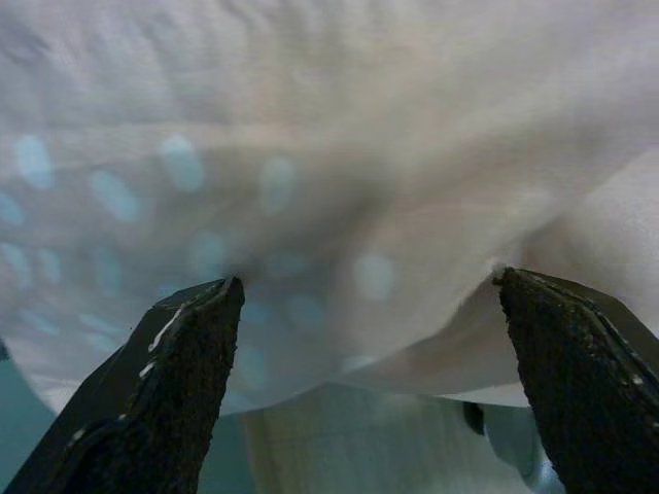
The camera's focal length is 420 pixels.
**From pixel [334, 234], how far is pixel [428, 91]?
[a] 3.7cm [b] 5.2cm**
a

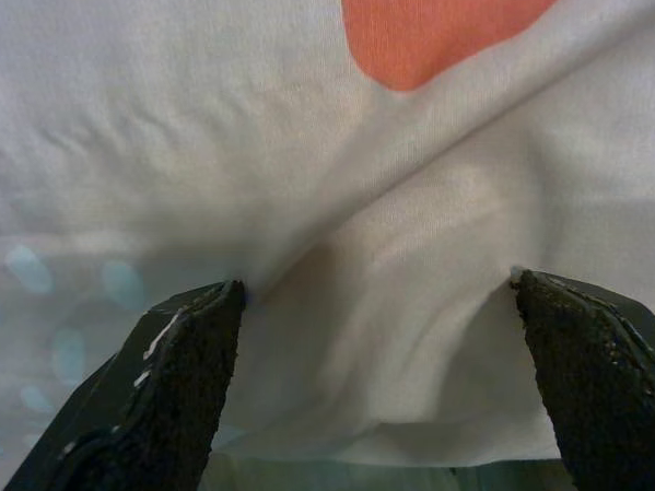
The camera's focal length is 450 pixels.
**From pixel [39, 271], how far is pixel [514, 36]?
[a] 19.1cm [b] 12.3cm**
b

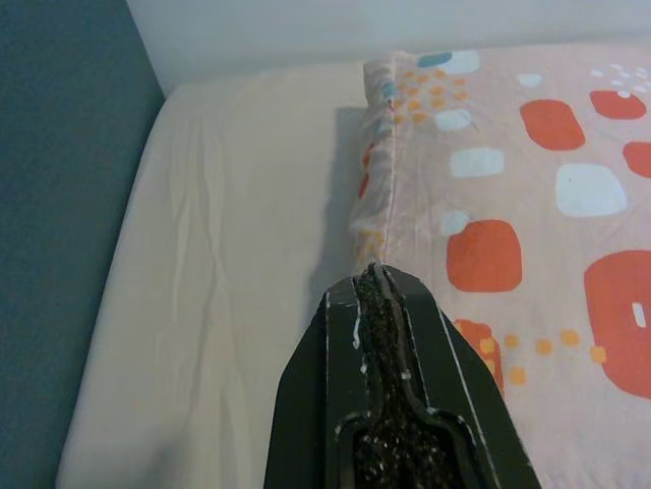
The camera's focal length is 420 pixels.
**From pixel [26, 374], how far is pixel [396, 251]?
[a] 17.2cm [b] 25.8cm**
b

